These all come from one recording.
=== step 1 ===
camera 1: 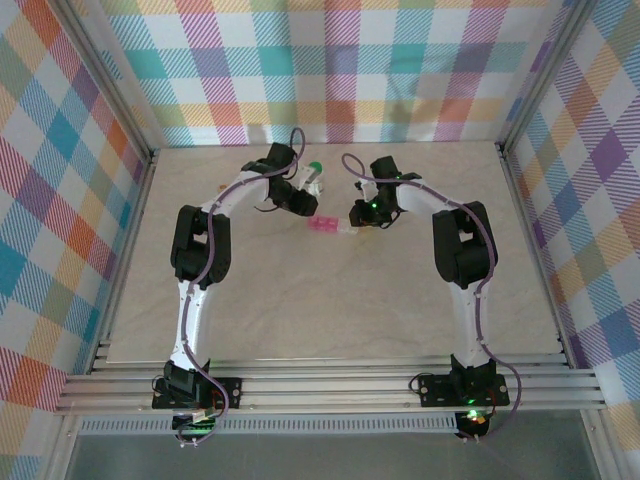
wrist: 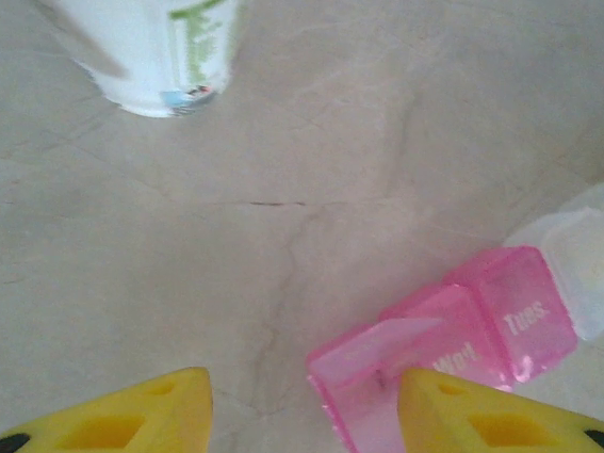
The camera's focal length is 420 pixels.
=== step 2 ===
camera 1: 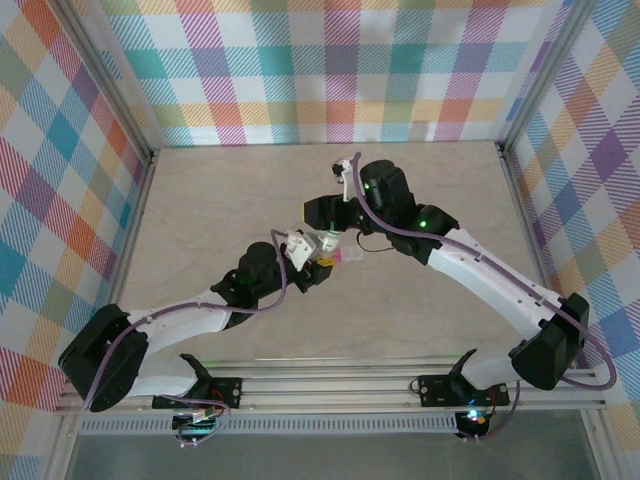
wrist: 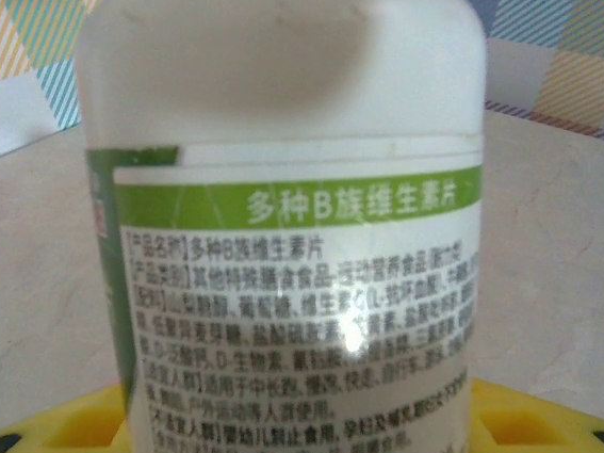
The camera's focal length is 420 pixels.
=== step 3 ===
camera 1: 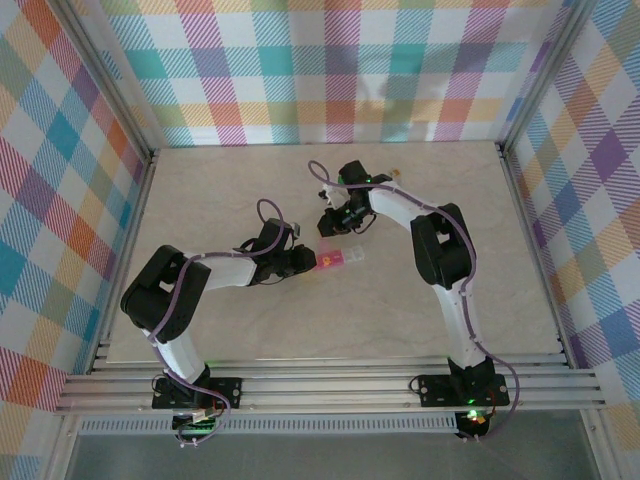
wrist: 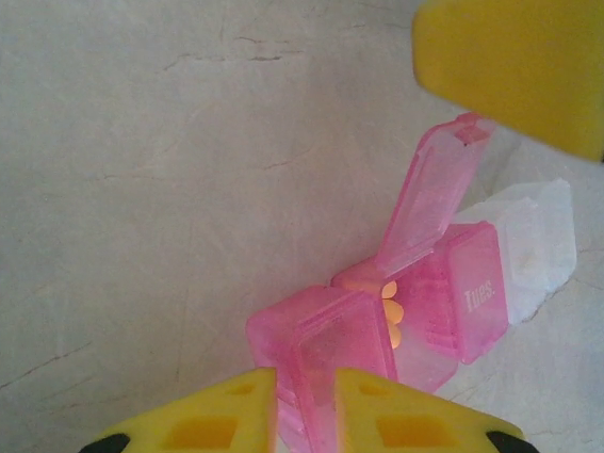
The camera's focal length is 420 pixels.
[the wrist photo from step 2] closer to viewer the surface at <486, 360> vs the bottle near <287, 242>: bottle near <287, 242>
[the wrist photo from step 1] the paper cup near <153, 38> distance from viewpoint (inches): 3.0
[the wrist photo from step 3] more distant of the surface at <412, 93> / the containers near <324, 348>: surface at <412, 93>
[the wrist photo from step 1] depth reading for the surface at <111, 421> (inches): 2.7
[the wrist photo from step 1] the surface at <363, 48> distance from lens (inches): 5.8
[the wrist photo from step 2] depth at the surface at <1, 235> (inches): 15.2
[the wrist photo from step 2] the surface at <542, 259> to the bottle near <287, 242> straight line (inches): 15.0
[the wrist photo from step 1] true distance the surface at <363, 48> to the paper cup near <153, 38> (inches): 3.6
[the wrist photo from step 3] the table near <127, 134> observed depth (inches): 3.4
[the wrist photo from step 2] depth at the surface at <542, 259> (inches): 14.3
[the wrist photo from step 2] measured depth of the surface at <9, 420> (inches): 10.1
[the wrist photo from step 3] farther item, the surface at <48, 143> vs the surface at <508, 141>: surface at <508, 141>
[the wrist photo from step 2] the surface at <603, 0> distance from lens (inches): 19.7
